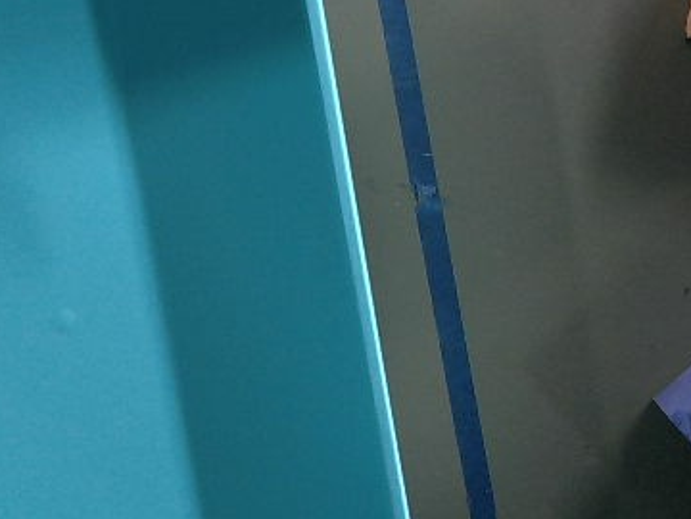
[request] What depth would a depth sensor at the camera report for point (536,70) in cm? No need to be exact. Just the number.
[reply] 32
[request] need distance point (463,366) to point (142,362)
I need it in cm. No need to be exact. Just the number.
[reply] 12
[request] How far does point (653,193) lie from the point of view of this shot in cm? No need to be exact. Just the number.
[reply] 33
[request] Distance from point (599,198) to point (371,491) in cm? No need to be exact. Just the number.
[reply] 14
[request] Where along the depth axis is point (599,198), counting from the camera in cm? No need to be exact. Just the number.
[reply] 33
